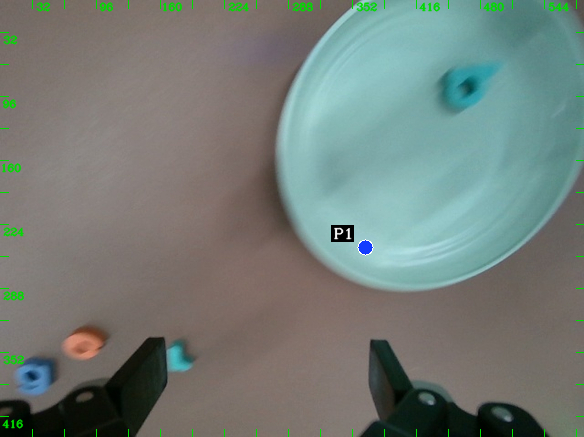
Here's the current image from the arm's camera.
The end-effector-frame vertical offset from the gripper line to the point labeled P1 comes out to 0.03 m up.
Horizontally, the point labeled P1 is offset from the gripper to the right.
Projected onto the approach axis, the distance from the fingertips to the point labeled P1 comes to 0.10 m.
